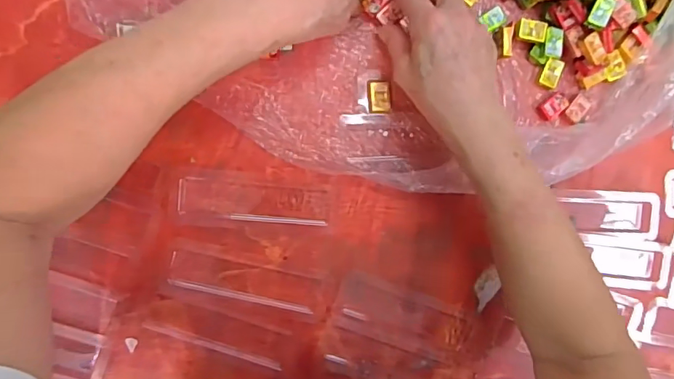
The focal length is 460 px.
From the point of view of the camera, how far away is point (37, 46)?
37.3 centimetres

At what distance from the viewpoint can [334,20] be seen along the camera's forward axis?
337mm

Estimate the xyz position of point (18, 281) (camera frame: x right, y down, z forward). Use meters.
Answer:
(-0.162, 0.047, 0.239)

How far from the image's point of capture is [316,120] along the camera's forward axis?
0.402 m

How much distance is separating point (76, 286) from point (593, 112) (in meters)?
0.479

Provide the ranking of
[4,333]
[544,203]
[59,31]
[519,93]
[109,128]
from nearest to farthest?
[4,333], [109,128], [544,203], [59,31], [519,93]

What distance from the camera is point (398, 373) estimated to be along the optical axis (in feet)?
1.370

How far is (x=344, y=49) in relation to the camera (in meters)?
0.402

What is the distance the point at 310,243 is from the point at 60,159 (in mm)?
204

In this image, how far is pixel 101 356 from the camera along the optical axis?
1.246 feet

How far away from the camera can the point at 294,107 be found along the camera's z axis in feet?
1.310

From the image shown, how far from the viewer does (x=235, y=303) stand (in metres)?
0.395

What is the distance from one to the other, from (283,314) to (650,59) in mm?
390

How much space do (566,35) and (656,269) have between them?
243mm

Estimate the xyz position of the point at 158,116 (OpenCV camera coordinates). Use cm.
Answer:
(-10.7, -4.4, 28.5)

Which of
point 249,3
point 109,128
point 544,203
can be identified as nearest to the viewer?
point 109,128

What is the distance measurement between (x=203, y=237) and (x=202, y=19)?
17.6 centimetres

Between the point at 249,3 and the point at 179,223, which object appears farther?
the point at 179,223

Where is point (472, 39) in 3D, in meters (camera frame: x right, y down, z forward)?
(0.101, -0.111, 0.345)

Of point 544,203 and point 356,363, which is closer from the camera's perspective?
point 544,203

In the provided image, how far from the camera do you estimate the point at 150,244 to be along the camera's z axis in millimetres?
380

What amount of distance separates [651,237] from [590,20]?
21.6 cm

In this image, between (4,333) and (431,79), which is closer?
(4,333)
